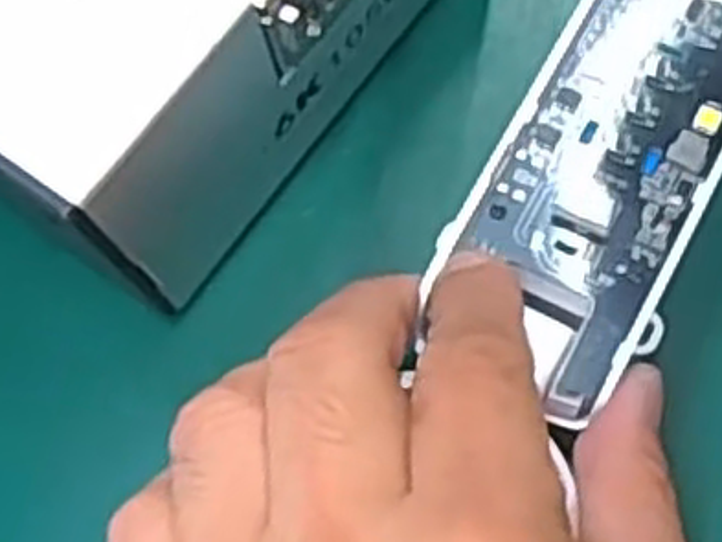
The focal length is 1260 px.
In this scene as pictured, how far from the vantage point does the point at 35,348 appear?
29.1 centimetres

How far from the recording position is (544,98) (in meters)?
0.268

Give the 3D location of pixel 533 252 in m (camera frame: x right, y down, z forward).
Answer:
(0.035, -0.004, 0.256)

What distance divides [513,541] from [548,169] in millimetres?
102

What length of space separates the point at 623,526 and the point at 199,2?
0.117 m

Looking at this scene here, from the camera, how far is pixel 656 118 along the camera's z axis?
26.4 centimetres

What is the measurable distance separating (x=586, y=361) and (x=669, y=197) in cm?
4.0

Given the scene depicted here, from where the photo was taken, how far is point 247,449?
0.213 m

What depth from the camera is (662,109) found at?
0.264 meters

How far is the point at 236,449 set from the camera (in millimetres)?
214

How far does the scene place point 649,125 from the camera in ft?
0.865

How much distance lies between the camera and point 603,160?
0.861ft

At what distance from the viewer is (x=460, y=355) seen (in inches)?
8.30

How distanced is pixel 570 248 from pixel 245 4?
3.20 inches

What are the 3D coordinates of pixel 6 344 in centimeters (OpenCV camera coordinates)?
(-7.5, 1.6, 29.1)

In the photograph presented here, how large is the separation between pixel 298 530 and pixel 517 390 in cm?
4.1

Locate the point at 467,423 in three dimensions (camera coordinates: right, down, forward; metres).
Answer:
(0.017, 0.024, 0.199)

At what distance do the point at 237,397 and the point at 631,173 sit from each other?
3.79 inches
